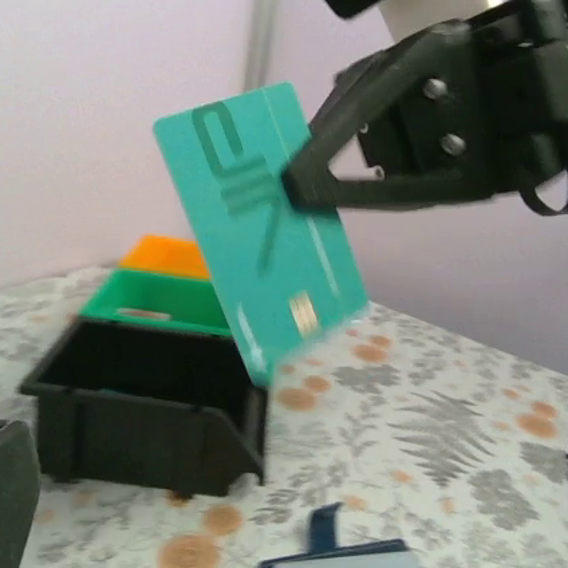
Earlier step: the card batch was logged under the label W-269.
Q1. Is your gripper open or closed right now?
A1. My gripper is closed on a card.

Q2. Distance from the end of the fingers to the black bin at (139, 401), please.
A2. The gap from the gripper tips to the black bin at (139, 401) is around 33.1 cm.

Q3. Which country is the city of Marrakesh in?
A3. Marrakesh is in Morocco.

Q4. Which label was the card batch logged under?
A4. W-269

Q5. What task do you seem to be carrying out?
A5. Sorting cards into bins

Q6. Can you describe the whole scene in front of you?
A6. A teal card with a chip is held up above a table covered in a leaf-and-flower patterned cloth. Behind it are a black bin, a green bin and an orange one in a row, against a pale wall. Part of a dark blue object with a light surface shows at the bottom edge.

